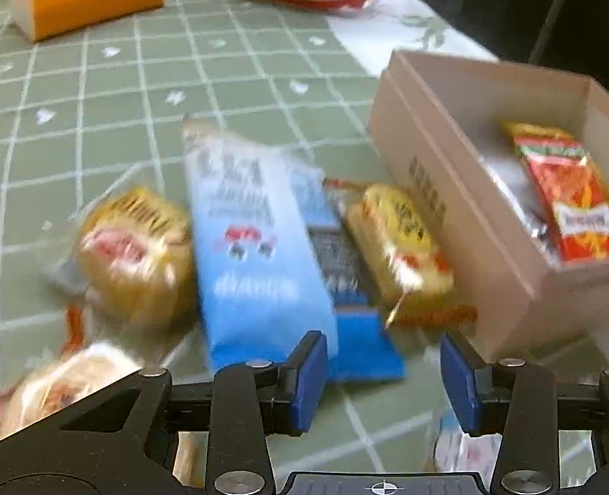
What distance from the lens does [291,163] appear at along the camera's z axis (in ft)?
0.889

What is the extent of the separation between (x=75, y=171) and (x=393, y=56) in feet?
0.715

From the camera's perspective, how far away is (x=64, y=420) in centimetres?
7.6

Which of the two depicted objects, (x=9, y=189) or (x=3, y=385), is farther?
(x=9, y=189)

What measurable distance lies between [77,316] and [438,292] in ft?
0.543

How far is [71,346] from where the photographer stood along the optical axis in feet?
0.622

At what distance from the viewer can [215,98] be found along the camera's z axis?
0.350m

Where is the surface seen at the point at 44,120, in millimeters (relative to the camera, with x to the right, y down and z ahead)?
(-189, -86, 305)

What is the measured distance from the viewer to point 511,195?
1.048 ft

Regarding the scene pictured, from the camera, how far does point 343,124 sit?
349mm

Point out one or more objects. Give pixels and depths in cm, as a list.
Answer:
- tablecloth (121, 81): 35.2 cm
- yellow-wrapped cake (401, 243): 23.8 cm
- box (518, 276): 19.8 cm
- red packet (573, 191): 29.5 cm
- round cake (134, 250): 20.3 cm
- blue pack (257, 243): 21.0 cm

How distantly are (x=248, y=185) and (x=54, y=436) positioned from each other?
0.176m

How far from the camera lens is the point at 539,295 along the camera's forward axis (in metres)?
0.191

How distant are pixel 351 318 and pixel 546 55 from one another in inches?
96.77

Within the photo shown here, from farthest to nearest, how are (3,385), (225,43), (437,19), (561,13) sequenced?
(561,13)
(437,19)
(225,43)
(3,385)

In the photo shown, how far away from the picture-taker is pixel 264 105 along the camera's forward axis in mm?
352

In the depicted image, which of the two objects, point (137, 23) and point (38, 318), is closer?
point (38, 318)

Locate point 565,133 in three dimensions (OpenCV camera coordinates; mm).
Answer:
(226, -100, 375)
